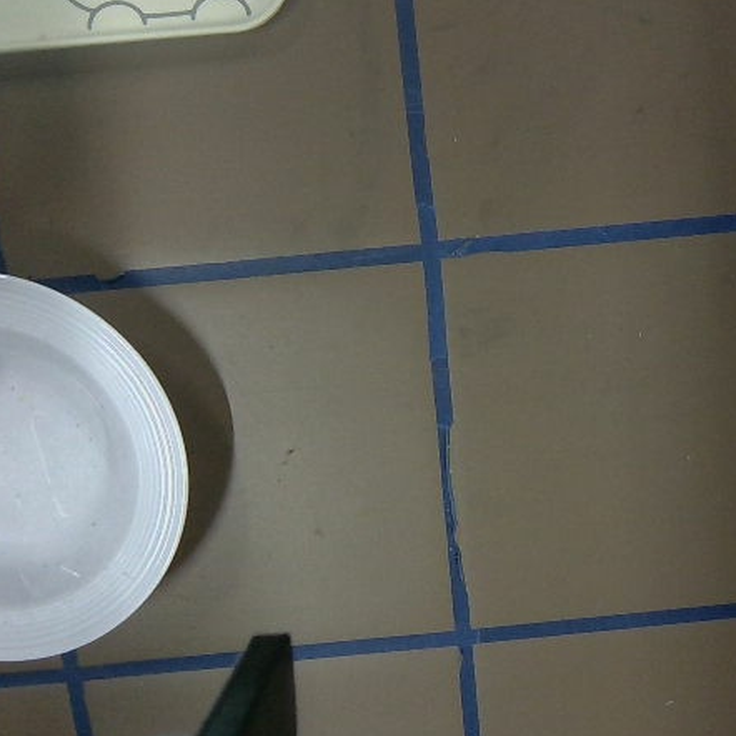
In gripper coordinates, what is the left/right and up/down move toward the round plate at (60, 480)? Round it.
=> 25 cm left, 4 cm down.
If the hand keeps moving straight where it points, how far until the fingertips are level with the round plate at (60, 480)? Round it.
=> 29 cm.
